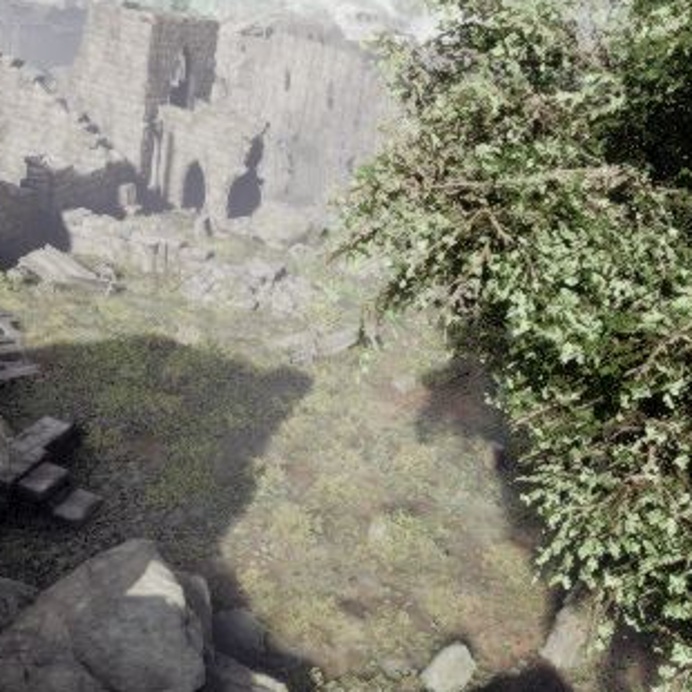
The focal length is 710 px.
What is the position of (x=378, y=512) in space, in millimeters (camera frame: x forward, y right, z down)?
(16561, 697, 3654)

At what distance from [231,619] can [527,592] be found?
19.1ft

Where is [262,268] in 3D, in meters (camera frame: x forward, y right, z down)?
(27.29, -3.26, -3.06)

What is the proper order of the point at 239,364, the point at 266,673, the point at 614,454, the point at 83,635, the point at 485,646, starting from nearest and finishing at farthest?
the point at 614,454, the point at 83,635, the point at 266,673, the point at 485,646, the point at 239,364

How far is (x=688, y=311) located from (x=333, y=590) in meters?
9.60

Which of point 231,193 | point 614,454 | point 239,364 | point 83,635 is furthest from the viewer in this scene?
point 231,193

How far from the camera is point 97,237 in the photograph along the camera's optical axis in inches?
1139

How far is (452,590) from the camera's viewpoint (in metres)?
14.5

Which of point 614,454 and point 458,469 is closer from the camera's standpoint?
point 614,454

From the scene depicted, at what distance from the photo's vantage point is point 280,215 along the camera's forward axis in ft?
112

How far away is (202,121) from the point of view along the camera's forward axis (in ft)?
119

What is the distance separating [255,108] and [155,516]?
69.0m

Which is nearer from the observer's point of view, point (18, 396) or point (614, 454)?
point (614, 454)

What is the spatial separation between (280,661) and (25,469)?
6.59 meters

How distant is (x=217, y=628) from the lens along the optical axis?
12559mm

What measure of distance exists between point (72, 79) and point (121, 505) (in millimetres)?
30122

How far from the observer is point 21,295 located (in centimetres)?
2471

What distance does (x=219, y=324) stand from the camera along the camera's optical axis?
2456cm

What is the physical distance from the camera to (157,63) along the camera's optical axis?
35790 millimetres

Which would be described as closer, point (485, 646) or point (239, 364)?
point (485, 646)

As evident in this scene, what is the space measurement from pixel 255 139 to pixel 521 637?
30203mm

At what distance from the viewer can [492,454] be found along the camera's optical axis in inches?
730

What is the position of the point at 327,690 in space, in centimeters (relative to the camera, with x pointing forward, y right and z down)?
(1225, -33, 553)
